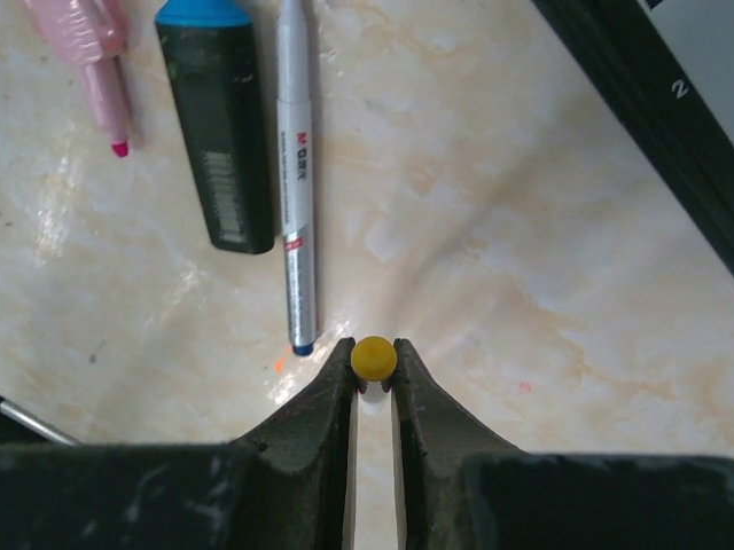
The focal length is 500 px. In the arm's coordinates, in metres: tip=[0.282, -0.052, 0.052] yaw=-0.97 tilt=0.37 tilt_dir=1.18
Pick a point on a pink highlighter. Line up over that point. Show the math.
Pink highlighter: pixel (82, 25)
Going straight down, the gripper lands at: (400, 281)
Offset right in the picture ≈ -0.092 m
Offset up in the picture ≈ 0.082 m
Picture right, in the arm's axes = (cos(yaw), sin(yaw)) = (cos(-0.97), sin(-0.97)) = (0.565, -0.825)
Picture up, in the arm's axes = (-sin(yaw), cos(yaw)) = (0.825, 0.565)
Move = offset right × picture right + offset up × picture up = -0.092 × (0.565, -0.825) + 0.082 × (0.825, 0.565) = (0.016, 0.122) m
Target = tip + move = (0.282, -0.052) + (0.016, 0.122) = (0.298, 0.070) m
Distance to move = √(0.016² + 0.122²) = 0.123 m
Lined up before the move (within 0.02 m)? 0.123 ≥ 0.02, so no
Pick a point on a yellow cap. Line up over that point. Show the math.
Yellow cap: pixel (372, 354)
Going straight down, the gripper lands at: (400, 281)
Offset right in the picture ≈ 0.004 m
Offset up in the picture ≈ 0.014 m, ignoring height (the point only appears below the landing spot because of the viewpoint)
Picture right, in the arm's axes = (cos(yaw), sin(yaw)) = (cos(-0.97), sin(-0.97)) = (0.565, -0.825)
Picture up, in the arm's axes = (-sin(yaw), cos(yaw)) = (0.825, 0.565)
Move = offset right × picture right + offset up × picture up = 0.004 × (0.565, -0.825) + 0.014 × (0.825, 0.565) = (0.014, 0.005) m
Target = tip + move = (0.282, -0.052) + (0.014, 0.005) = (0.296, -0.047) m
Distance to move = √(0.014² + 0.005²) = 0.015 m
Lined up before the move (within 0.02 m)? 0.015 < 0.02, so yes
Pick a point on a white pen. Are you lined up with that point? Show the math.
White pen: pixel (295, 140)
Going straight down, the gripper lands at: (400, 281)
Offset right in the picture ≈ -0.031 m
Offset up in the picture ≈ 0.053 m
Picture right, in the arm's axes = (cos(yaw), sin(yaw)) = (cos(-0.97), sin(-0.97)) = (0.565, -0.825)
Picture up, in the arm's axes = (-sin(yaw), cos(yaw)) = (0.825, 0.565)
Move = offset right × picture right + offset up × picture up = -0.031 × (0.565, -0.825) + 0.053 × (0.825, 0.565) = (0.026, 0.056) m
Target = tip + move = (0.282, -0.052) + (0.026, 0.056) = (0.308, 0.004) m
Distance to move = √(0.026² + 0.056²) = 0.062 m
Lined up (within 0.02 m)? 0.062 ≥ 0.02, so no
